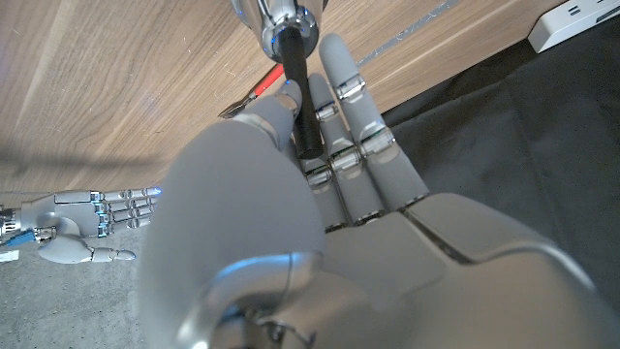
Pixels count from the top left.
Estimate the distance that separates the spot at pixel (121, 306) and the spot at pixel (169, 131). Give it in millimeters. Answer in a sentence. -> In the real scene, the spot at pixel (121, 306) and the spot at pixel (169, 131) are separated by 699 mm, point to point.
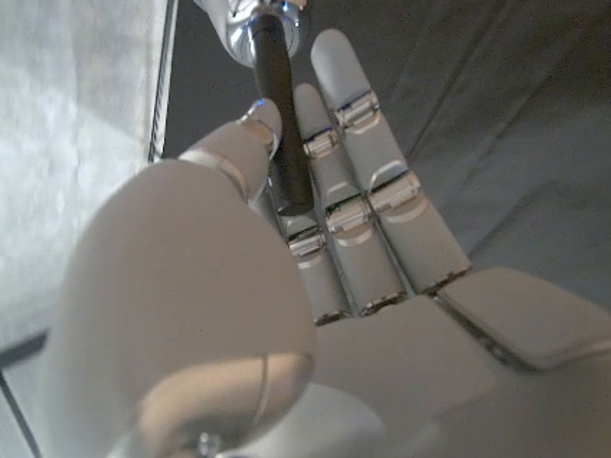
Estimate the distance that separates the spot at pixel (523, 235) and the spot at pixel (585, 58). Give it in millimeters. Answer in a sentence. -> In the real scene, the spot at pixel (523, 235) and the spot at pixel (585, 58) are separated by 239 mm, point to point.
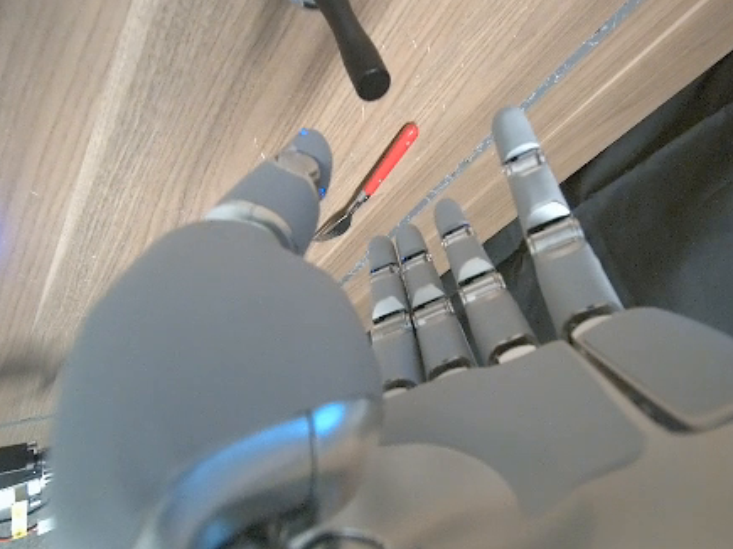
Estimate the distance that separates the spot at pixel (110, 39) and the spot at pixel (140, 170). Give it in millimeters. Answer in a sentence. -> In the real scene, the spot at pixel (110, 39) and the spot at pixel (140, 170) are separated by 99 mm, point to point.
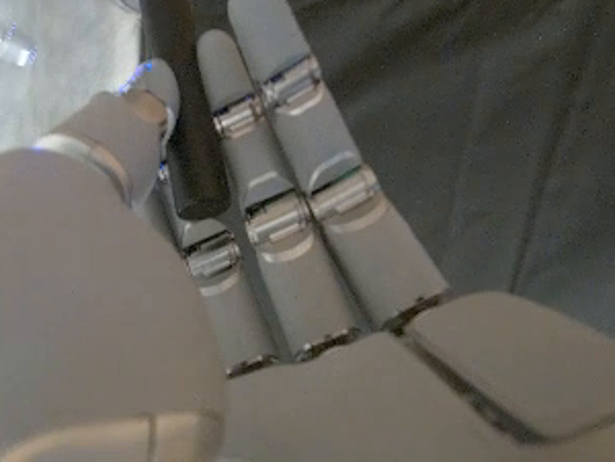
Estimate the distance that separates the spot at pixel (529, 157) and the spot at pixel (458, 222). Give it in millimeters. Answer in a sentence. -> In the real scene, the spot at pixel (529, 157) and the spot at pixel (458, 222) are separated by 98 mm, point to point.
